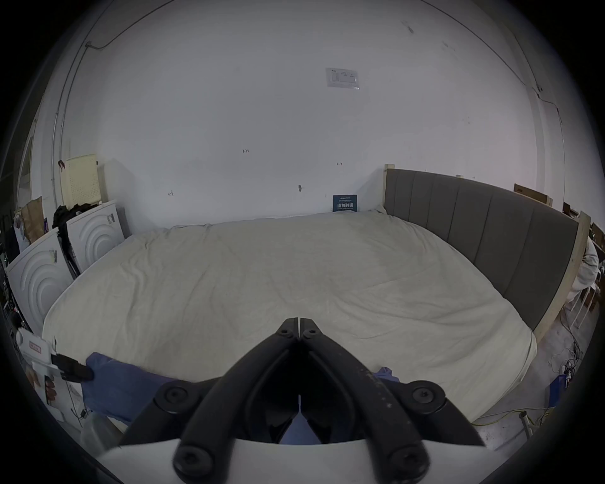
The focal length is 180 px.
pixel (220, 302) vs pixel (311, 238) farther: Pixel (311, 238)
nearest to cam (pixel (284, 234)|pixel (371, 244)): Pixel (371, 244)
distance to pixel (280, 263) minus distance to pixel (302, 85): -263 millimeters
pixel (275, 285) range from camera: 491 millimeters
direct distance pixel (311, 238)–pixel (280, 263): 235 millimeters
